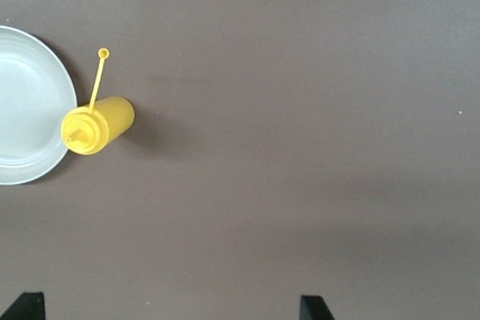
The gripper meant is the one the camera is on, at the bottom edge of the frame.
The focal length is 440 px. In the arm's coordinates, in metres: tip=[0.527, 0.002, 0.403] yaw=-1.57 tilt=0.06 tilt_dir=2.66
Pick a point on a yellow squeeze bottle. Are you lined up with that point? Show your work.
Yellow squeeze bottle: at (93, 125)
Where the gripper would land: (201, 141)
Gap right in the picture ≈ -0.097 m
Gap up in the picture ≈ 0.039 m
Picture right, in the arm's axes = (cos(yaw), sin(yaw)) = (cos(-1.57), sin(-1.57)) = (0.001, -1.000)
Picture up, in the arm's axes = (-sin(yaw), cos(yaw)) = (1.000, 0.001)
Move = gap right × picture right + gap up × picture up = -0.097 × (0.001, -1.000) + 0.039 × (1.000, 0.001) = (0.039, 0.097) m
Target = tip + move = (0.527, 0.002) + (0.039, 0.097) = (0.566, 0.099) m
Length of the move = √(0.039² + 0.097²) = 0.105 m
Lined up (within 0.02 m)? 0.105 ≥ 0.02, so no
